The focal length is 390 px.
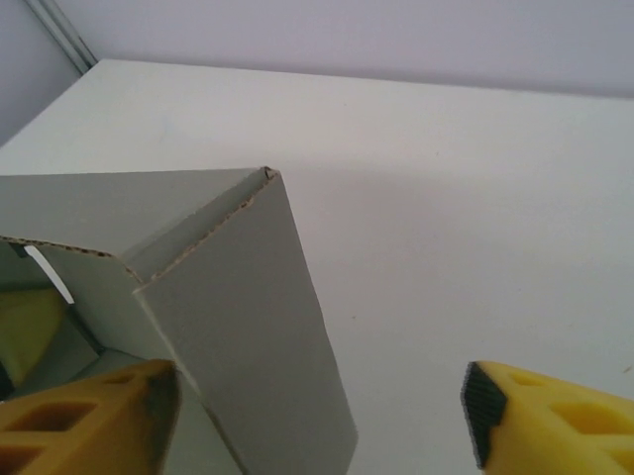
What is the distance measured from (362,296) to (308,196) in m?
0.12

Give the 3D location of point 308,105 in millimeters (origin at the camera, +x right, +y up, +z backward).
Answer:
(-13, 156, -459)

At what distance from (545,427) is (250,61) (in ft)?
1.81

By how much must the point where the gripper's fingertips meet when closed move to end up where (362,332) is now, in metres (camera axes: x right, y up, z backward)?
(0.031, -0.035, -0.194)

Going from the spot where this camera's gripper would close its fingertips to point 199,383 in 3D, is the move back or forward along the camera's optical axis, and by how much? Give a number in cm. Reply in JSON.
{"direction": "back", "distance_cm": 2.0}

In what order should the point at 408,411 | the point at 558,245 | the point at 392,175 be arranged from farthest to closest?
the point at 392,175, the point at 558,245, the point at 408,411

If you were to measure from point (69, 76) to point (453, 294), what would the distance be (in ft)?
2.31

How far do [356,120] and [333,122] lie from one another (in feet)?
0.08

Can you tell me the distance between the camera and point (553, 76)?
386 millimetres

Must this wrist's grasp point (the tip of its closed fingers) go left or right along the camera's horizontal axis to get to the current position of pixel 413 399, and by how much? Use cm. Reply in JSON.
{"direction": "right", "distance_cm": 6.1}

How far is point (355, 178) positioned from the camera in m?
0.38

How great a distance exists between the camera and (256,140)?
1.450 feet

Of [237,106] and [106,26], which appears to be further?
[106,26]

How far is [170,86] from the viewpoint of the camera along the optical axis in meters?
0.55

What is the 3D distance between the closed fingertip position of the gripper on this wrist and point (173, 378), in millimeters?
36

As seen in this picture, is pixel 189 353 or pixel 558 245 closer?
pixel 189 353

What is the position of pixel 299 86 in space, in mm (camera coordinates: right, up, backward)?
(-25, 190, -486)

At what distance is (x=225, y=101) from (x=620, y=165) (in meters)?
0.43

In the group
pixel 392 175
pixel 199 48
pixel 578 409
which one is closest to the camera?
pixel 578 409

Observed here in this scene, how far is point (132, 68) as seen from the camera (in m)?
0.61

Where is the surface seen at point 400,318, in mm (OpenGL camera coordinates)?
(60, -60, -287)

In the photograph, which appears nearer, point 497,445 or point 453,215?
point 497,445

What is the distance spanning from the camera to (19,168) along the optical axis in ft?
1.68

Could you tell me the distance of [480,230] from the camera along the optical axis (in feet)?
1.04

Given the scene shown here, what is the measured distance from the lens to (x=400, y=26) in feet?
1.33

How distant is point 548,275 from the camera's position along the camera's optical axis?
28.2 centimetres

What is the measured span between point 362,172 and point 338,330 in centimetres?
16.1
